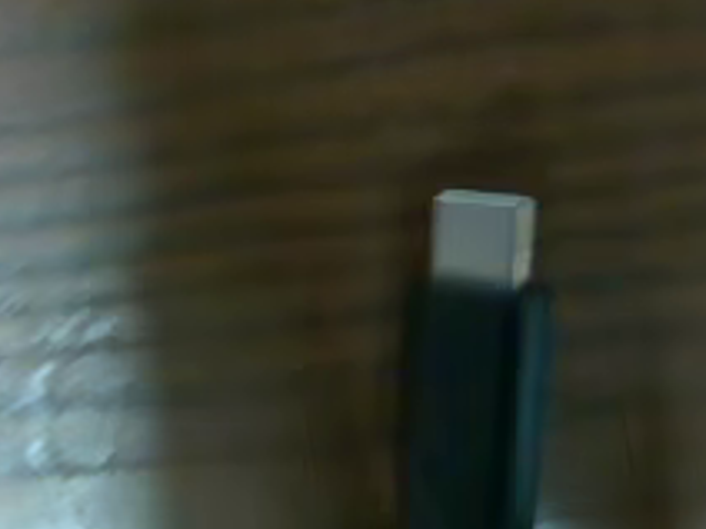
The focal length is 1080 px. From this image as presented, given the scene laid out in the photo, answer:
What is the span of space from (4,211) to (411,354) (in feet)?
0.11

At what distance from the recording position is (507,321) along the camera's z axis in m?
0.09

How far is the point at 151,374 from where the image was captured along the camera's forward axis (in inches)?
3.72

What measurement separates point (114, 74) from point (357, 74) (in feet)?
0.06

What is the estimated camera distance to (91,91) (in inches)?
3.51

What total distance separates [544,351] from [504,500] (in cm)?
1.3

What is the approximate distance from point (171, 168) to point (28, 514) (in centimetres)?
3.4

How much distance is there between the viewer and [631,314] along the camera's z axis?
9.0 cm

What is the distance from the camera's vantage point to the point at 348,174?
0.09m

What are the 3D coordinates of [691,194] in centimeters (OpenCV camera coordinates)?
(2.8, -0.6, 8.7)

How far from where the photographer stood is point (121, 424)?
0.10m

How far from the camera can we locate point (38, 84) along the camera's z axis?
89 mm

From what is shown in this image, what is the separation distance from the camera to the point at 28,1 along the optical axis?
0.288ft

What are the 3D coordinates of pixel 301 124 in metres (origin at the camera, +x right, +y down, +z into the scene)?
(-0.004, -0.011, 0.088)

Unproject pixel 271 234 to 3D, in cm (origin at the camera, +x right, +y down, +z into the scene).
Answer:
(-0.6, -0.2, 9.1)

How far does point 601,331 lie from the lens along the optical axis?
9.0 centimetres

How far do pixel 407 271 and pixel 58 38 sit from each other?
0.107 ft
